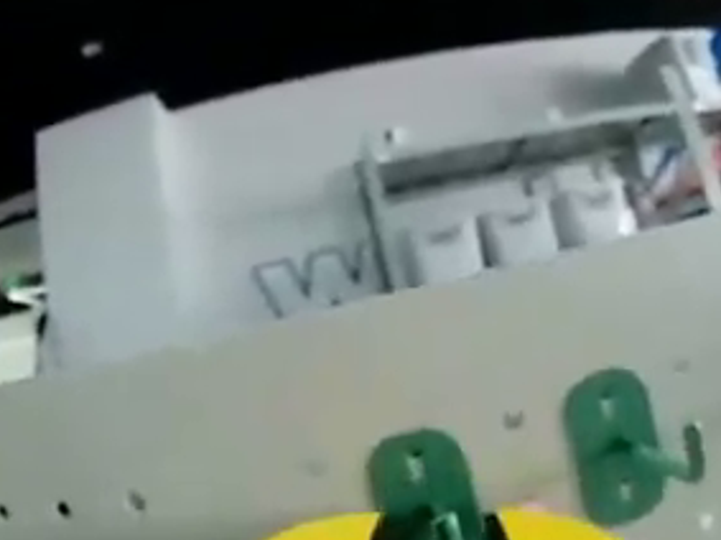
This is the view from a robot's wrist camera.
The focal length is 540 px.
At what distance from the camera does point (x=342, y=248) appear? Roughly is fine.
Its depth is about 2.6 meters.

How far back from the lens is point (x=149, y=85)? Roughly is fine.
Estimated at 2.5 meters.

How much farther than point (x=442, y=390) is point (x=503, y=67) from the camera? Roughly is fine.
Roughly 2.6 meters farther from the camera.

